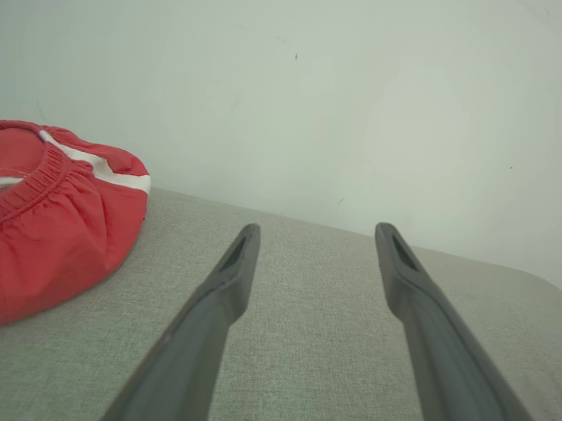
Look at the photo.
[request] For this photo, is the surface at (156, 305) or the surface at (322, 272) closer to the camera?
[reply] The surface at (156, 305) is nearer the lens.
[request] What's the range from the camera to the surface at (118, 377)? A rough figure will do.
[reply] I'd say 188 mm.
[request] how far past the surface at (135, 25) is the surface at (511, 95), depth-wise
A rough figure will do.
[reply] Around 72 mm deeper.
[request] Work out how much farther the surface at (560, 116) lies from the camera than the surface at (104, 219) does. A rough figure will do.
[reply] Approximately 327 mm.
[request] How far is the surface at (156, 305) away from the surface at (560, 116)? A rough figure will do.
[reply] I'd say 843 mm.
